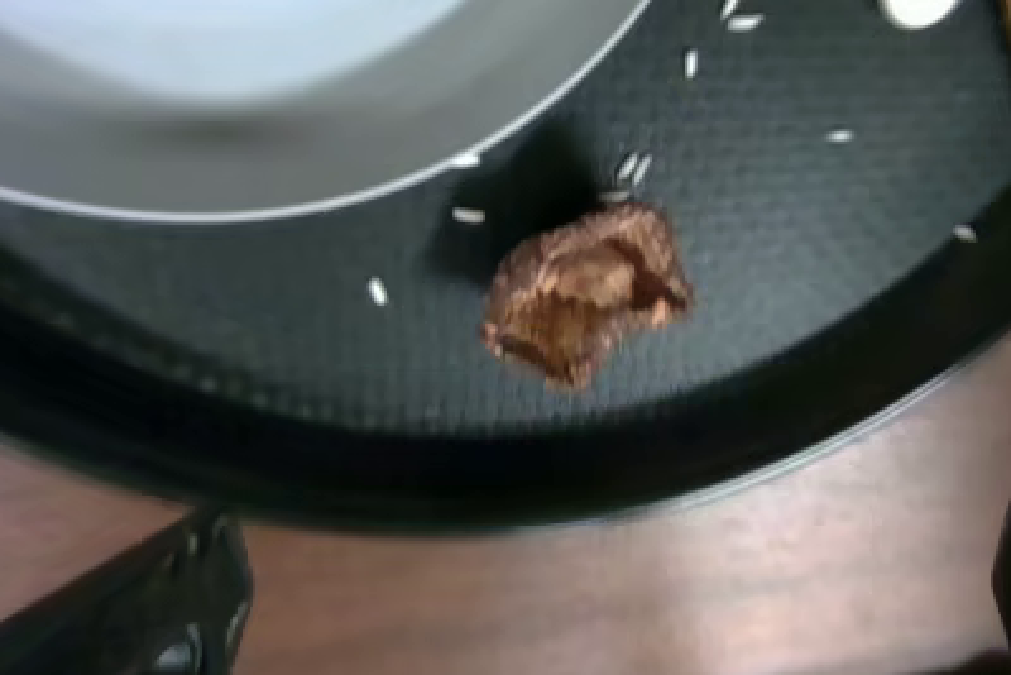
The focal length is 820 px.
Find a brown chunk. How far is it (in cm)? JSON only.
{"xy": [590, 286], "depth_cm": 17.0}
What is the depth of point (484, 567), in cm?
22.1
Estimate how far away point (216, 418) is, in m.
0.178
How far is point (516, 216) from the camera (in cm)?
18.4
